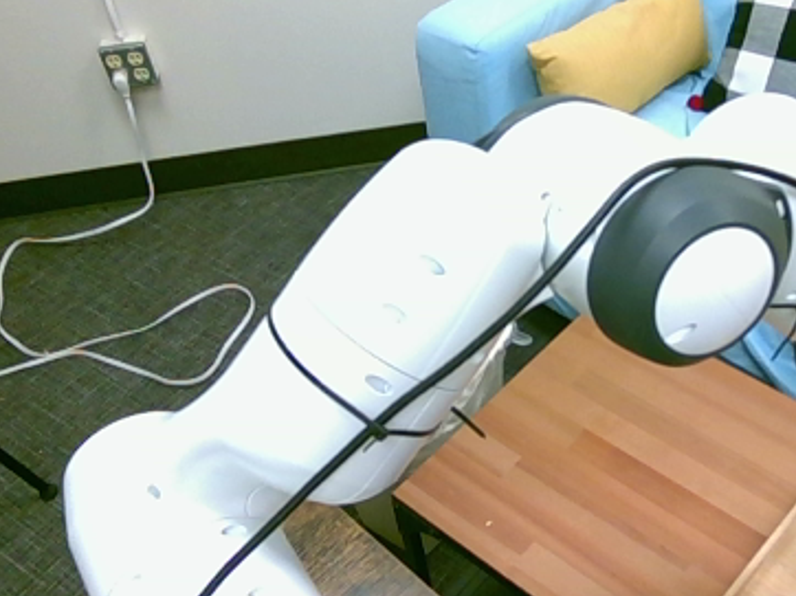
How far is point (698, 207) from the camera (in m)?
0.41
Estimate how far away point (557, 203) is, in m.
0.46
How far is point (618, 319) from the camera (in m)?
0.43
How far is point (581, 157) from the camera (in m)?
0.46
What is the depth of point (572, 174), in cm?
45.9
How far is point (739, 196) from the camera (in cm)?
42.6
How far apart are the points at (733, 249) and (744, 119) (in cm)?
12.7
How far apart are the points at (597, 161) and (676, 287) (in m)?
0.09
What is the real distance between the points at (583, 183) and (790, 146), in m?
0.12
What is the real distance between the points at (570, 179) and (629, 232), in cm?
6.0
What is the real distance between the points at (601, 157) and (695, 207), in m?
0.07
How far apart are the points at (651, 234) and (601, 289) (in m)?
0.04
